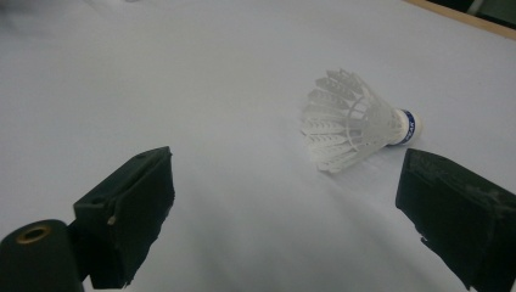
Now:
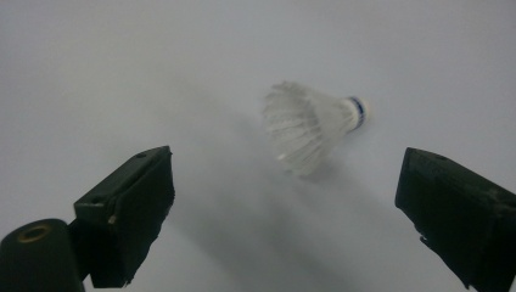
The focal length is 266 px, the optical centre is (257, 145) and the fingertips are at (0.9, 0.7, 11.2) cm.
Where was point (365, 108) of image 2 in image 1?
[416, 123]
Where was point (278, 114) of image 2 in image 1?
[319, 116]
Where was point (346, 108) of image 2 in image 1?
[397, 119]
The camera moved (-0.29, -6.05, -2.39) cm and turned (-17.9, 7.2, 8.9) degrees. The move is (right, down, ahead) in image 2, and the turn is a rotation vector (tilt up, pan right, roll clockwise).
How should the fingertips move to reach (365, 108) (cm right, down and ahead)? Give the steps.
In image 1: (416, 123)
Lens distortion: small
Corrected for the turn = (416, 123) rotated by (17.9, -7.2, -8.9) degrees = (374, 15)
Disparity in y = 15 - 108 = -93 px
Pixels from centre = 15 - 145 = -130 px
Depth = (focal length * move down - pixels from centre * move ahead) / disparity = (266 * (-6.05) - (-130) * (-2.39)) / (-93) = (-1609.3 - 310.7) / (-93) = -1920 / (-93) = 20.6 cm
Right of the camera = (x - centre x) * depth / focal length = (365 - 257) * 20.6 / 266 = 8.4 cm
Down from the camera = (y - centre y) * depth / focal length = (108 - 145) * 20.6 / 266 = -2.9 cm
Offset = (right, down, depth) - fingertips = (8.4, -2.9, 20.6) - (0.9, 0.7, 11.2) = (7.5, -3.6, 9.4) cm
Would the fingertips close on that exact spot? no
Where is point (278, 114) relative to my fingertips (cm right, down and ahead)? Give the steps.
In image 1: (319, 116)
Lens distortion: small
Corrected for the turn = (319, 116) rotated by (17.9, -7.2, -8.9) degrees = (276, 20)
Disparity in y = 20 - 114 = -94 px
Pixels from centre = 20 - 145 = -125 px
Depth = (focal length * move down - pixels from centre * move ahead) / disparity = (266 * (-6.05) - (-125) * (-2.39)) / (-94) = (-1609.3 - 298.75) / (-94) = -1908.05 / (-94) = 20.3 cm
Right of the camera = (x - centre x) * depth / focal length = (278 - 257) * 20.3 / 266 = 1.6 cm
Down from the camera = (y - centre y) * depth / focal length = (114 - 145) * 20.3 / 266 = -2.4 cm
Offset = (right, down, depth) - fingertips = (1.6, -2.4, 20.3) - (0.9, 0.7, 11.2) = (0.7, -3.1, 9.1) cm
Would the fingertips close on that exact spot? no
